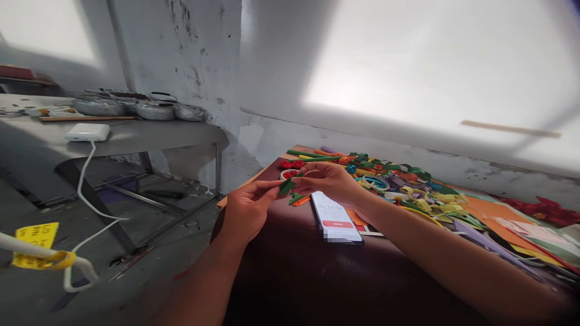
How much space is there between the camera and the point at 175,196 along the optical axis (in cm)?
117.7

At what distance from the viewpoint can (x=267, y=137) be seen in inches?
33.49

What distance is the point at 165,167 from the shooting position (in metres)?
1.325

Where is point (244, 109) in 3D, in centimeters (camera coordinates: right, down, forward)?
(-26.6, -38.8, 79.2)

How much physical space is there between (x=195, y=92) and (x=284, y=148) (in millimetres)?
686

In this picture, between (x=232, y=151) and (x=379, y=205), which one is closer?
(x=379, y=205)

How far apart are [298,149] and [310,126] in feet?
0.584

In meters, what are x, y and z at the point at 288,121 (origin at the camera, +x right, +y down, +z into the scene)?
(-0.022, -0.290, 0.767)

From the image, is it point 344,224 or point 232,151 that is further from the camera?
point 232,151

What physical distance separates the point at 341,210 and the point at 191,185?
58.02 inches

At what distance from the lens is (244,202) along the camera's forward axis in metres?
0.213

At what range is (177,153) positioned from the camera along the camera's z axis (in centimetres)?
117.4

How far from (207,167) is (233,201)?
1131mm

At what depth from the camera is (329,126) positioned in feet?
2.385

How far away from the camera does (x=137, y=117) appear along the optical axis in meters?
0.679

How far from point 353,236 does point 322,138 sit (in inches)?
24.20

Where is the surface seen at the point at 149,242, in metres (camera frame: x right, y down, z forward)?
(-0.842, 0.631, 0.840)

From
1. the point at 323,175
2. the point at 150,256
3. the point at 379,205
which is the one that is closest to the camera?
the point at 379,205

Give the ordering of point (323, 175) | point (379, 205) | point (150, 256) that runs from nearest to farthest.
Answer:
1. point (379, 205)
2. point (323, 175)
3. point (150, 256)

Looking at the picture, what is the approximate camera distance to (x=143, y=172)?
141.2 centimetres

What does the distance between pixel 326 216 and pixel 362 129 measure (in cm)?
61.0

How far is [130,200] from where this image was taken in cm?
108.4

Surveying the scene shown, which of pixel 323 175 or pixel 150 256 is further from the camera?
pixel 150 256
